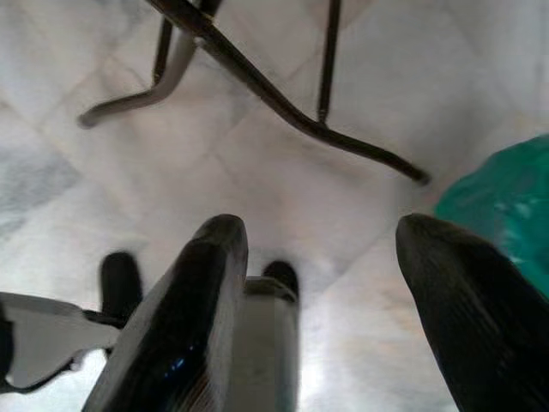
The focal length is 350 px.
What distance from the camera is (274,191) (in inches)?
24.51

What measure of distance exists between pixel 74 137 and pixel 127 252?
0.791ft

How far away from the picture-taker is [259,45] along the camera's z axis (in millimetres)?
645

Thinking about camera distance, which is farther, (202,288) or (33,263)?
(33,263)

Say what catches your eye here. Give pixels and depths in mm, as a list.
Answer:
- pale tiled floor [284,162]: 625 mm

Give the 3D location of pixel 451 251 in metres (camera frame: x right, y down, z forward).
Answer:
(0.036, 0.010, 0.071)

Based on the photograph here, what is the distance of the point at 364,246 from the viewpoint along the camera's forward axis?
1.996 ft

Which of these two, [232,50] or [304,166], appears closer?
[232,50]

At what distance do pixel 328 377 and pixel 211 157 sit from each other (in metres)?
0.43

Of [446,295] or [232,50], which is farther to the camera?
[232,50]

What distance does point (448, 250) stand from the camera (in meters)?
0.07

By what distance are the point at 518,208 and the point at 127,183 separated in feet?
1.94

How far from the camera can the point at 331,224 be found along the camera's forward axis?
0.61 metres

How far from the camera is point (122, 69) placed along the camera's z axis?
0.66 m

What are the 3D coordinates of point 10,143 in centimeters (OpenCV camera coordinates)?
(-50.4, -11.3, 65.5)

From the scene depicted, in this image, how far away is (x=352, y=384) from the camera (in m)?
0.59

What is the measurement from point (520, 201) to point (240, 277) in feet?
1.14

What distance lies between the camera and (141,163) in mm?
638
